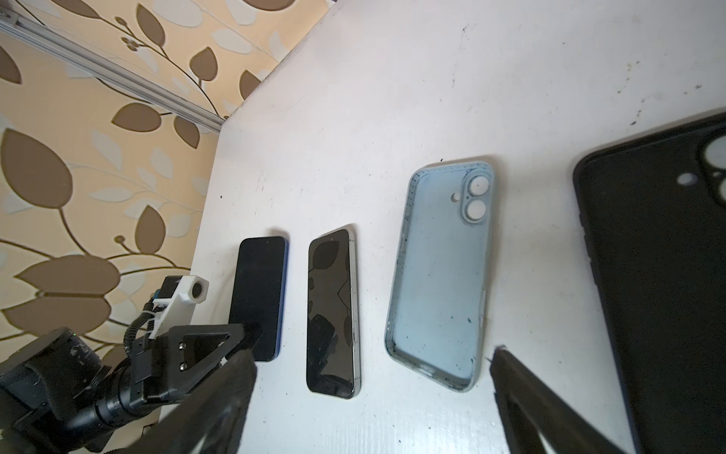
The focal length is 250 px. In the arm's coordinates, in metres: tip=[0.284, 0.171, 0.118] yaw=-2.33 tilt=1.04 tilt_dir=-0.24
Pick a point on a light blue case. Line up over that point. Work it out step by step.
Light blue case: pixel (435, 327)
Where the gripper would land: (472, 348)
Error right in the image ~ -0.027 m
Error up in the image ~ 0.013 m
Image right, in the arm's axes = (cos(yaw), sin(yaw)) = (cos(-2.33), sin(-2.33)) = (-0.688, -0.725)
Image up, in the arm's axes = (-sin(yaw), cos(yaw)) = (0.725, -0.688)
Move = error right * image right + error up * image up = -0.027 * (-0.688, -0.725) + 0.013 * (0.725, -0.688) = (0.028, 0.011) m
New position = tip + move = (0.284, 0.171) + (0.028, 0.011) = (0.312, 0.182) m
Length of the move = sqrt(0.028**2 + 0.011**2) = 0.030 m
Lined up before moving (within 0.02 m)? 0.030 >= 0.02, so no
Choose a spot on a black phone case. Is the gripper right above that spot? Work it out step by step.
Black phone case: pixel (654, 223)
Where the gripper would land: (472, 348)
Error right in the image ~ 0.103 m
Error up in the image ~ 0.057 m
Image right, in the arm's axes = (cos(yaw), sin(yaw)) = (cos(-2.33), sin(-2.33)) = (-0.688, -0.725)
Image up, in the arm's axes = (-sin(yaw), cos(yaw)) = (0.725, -0.688)
Move = error right * image right + error up * image up = 0.103 * (-0.688, -0.725) + 0.057 * (0.725, -0.688) = (-0.030, -0.114) m
New position = tip + move = (0.284, 0.171) + (-0.030, -0.114) = (0.254, 0.057) m
Length of the move = sqrt((-0.030)**2 + (-0.114)**2) = 0.118 m
Lined up (within 0.02 m)? 0.118 >= 0.02, so no
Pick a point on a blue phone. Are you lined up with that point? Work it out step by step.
Blue phone: pixel (258, 294)
Where the gripper would land: (472, 348)
Error right in the image ~ -0.282 m
Error up in the image ~ 0.053 m
Image right, in the arm's axes = (cos(yaw), sin(yaw)) = (cos(-2.33), sin(-2.33)) = (-0.688, -0.725)
Image up, in the arm's axes = (-sin(yaw), cos(yaw)) = (0.725, -0.688)
Move = error right * image right + error up * image up = -0.282 * (-0.688, -0.725) + 0.053 * (0.725, -0.688) = (0.232, 0.168) m
New position = tip + move = (0.284, 0.171) + (0.232, 0.168) = (0.516, 0.339) m
Length of the move = sqrt(0.232**2 + 0.168**2) = 0.286 m
Lined up (within 0.02 m)? 0.286 >= 0.02, so no
